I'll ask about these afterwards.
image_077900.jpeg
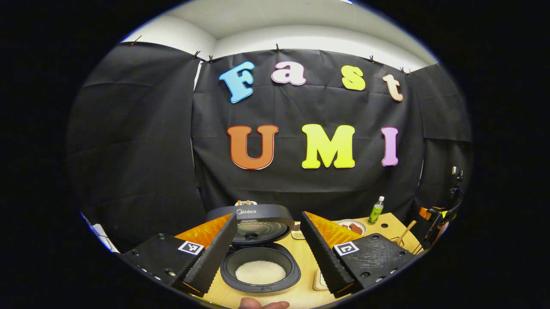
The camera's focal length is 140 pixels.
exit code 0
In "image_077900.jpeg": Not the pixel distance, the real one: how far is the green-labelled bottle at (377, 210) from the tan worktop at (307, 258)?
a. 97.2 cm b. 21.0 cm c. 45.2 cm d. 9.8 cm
c. 45.2 cm
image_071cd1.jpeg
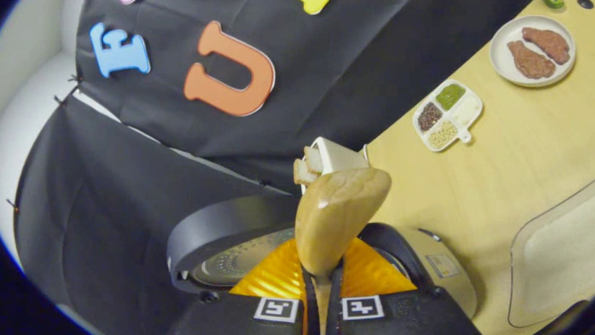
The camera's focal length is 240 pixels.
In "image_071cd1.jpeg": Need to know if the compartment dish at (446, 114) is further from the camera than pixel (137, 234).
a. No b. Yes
a. No
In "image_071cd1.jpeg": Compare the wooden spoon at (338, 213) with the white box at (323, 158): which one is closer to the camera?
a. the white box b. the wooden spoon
b. the wooden spoon
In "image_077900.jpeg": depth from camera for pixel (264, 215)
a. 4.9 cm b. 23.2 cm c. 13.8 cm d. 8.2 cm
b. 23.2 cm
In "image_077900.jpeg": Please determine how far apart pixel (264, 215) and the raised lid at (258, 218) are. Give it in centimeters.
1.4 cm
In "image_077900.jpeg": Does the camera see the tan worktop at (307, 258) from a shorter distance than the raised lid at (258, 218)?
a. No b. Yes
a. No
